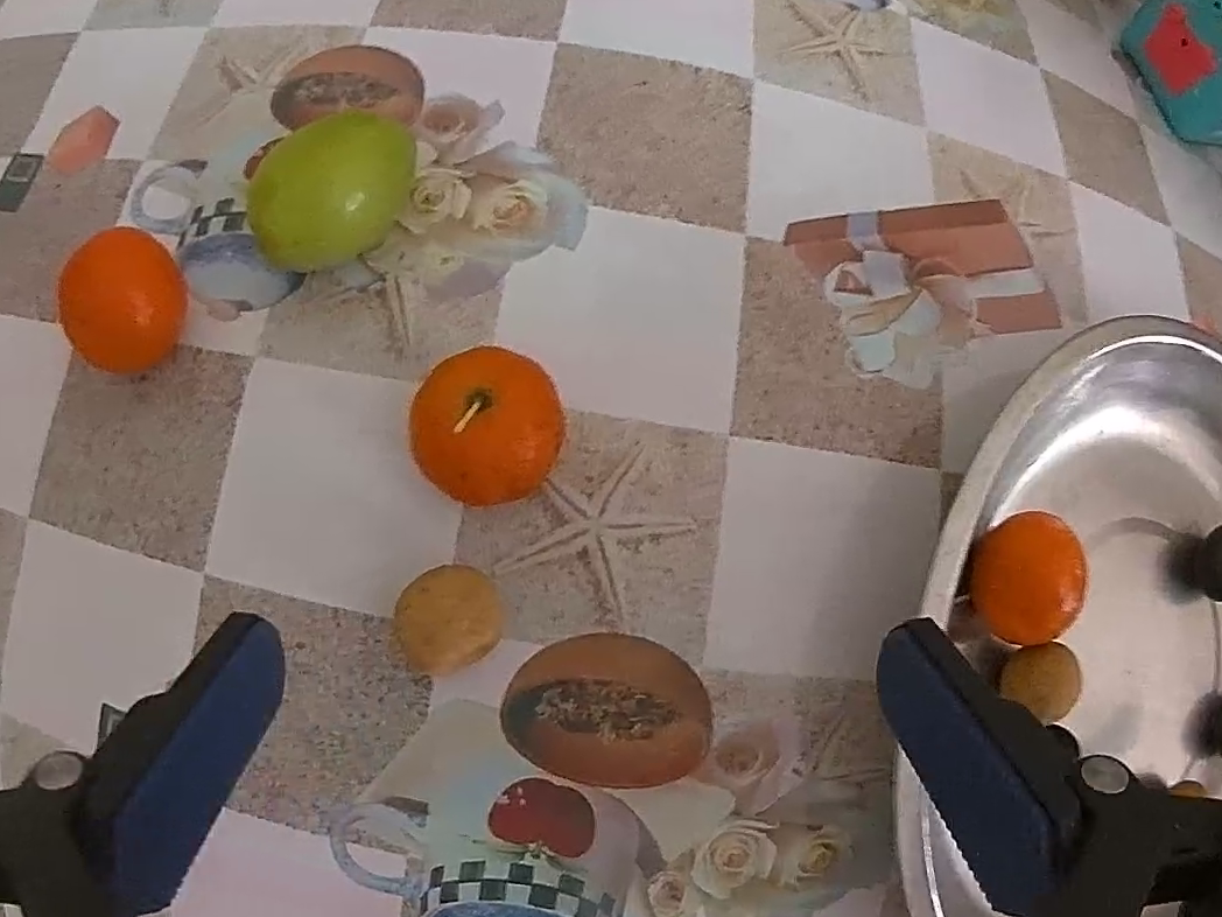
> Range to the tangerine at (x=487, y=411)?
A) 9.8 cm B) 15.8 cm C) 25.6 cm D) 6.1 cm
B
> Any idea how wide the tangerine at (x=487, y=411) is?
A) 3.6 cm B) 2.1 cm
A
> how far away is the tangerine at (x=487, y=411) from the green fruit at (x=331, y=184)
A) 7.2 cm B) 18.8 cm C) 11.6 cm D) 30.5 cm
A
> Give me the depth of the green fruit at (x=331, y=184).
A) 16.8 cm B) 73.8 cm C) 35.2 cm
A
